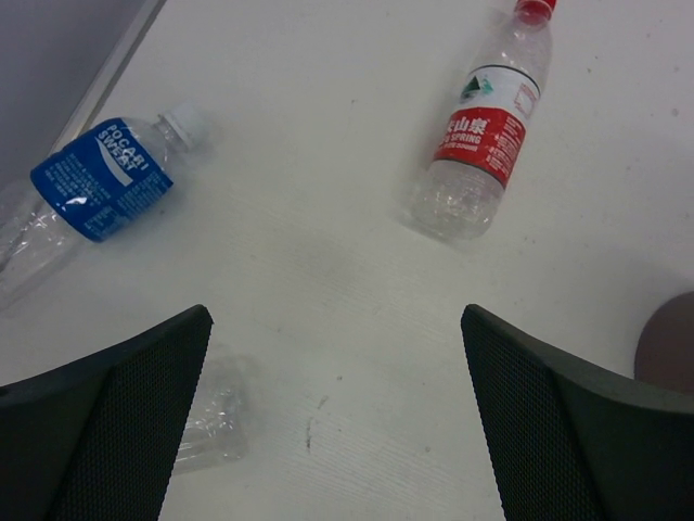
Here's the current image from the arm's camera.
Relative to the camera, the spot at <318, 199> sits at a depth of 0.35m.
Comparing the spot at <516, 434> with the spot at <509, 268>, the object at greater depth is the spot at <509, 268>.
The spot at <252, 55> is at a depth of 0.36m.
